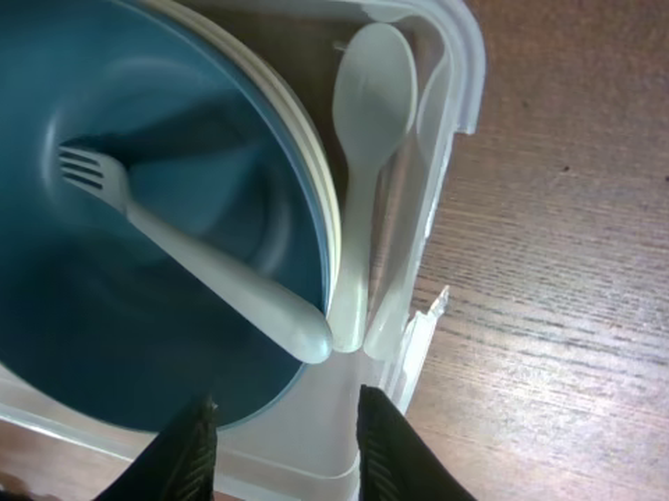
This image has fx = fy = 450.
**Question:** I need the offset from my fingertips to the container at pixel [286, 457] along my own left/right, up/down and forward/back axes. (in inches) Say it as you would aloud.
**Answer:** Zero inches right, four inches down, three inches forward

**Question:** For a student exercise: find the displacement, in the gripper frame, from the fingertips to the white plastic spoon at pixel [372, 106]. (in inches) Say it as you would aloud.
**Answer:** Two inches right, two inches up, five inches forward

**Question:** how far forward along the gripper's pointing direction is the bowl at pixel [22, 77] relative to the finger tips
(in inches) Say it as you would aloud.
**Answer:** Four inches

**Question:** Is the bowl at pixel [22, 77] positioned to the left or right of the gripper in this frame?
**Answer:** Left

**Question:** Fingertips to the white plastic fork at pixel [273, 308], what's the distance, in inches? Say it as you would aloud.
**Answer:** Two inches

